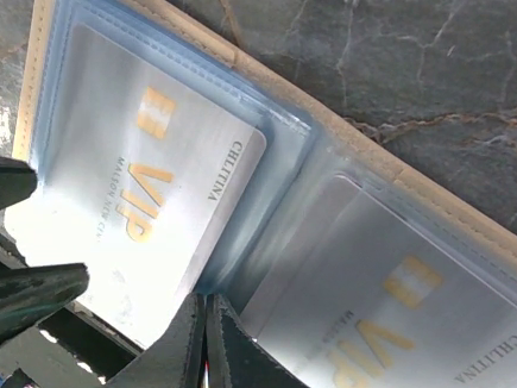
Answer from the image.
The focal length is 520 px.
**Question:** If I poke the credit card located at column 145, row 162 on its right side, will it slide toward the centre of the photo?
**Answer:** no

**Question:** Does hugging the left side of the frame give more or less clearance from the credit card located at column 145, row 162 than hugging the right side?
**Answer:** less

